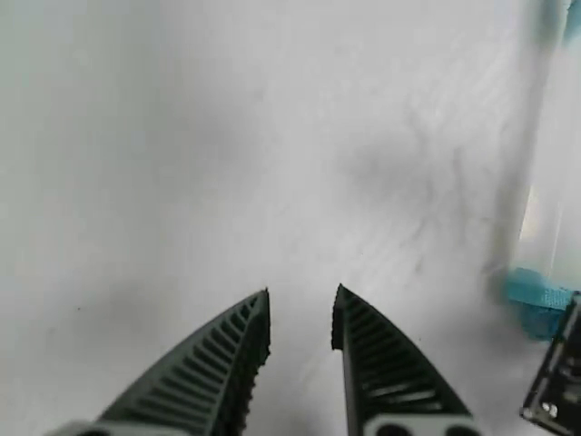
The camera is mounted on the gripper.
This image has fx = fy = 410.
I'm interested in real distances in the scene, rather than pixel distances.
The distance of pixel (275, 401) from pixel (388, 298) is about 8 centimetres.
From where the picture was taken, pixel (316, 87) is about 24 centimetres away.
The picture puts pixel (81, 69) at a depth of 25 centimetres.
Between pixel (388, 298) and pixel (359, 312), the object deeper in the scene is pixel (388, 298).
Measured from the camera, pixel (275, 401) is 23 centimetres away.
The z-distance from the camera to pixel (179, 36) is 25 centimetres.
